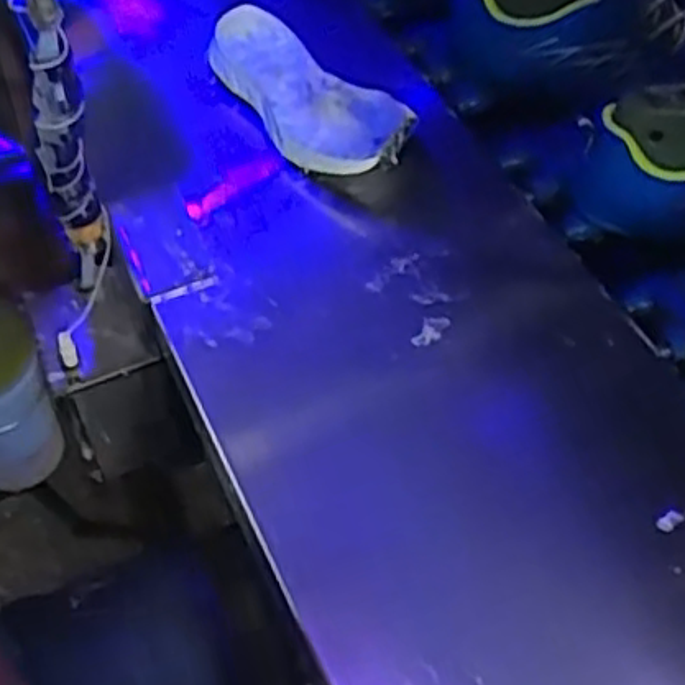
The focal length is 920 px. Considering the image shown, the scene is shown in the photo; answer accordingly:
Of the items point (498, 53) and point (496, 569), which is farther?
point (498, 53)

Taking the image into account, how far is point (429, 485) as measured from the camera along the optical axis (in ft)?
1.803

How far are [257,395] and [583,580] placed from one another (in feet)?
0.771

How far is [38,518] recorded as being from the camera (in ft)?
3.771

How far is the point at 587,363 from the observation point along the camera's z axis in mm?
533

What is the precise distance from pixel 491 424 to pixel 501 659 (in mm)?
153

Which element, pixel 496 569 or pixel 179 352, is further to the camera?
pixel 496 569

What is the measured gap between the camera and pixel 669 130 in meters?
0.544

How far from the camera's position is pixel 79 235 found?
1.787 ft

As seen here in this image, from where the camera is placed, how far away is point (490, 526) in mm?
564

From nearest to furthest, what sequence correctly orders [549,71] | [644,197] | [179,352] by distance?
1. [179,352]
2. [644,197]
3. [549,71]

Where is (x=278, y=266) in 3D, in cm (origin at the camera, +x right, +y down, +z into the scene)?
(-3.9, -4.5, 54.4)

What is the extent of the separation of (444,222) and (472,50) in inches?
6.34

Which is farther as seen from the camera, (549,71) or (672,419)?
(549,71)

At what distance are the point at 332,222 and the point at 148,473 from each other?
0.660 metres

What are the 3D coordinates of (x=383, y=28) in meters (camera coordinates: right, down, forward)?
(0.033, -0.259, 0.756)

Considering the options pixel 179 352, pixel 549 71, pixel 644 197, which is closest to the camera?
pixel 179 352

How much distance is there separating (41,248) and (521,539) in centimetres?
44.2

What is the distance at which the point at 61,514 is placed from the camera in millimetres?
1143

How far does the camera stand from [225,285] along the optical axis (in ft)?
1.751

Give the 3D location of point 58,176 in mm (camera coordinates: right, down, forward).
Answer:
(-155, -90, 486)

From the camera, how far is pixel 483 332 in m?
0.519

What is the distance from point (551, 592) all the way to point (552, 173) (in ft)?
0.887
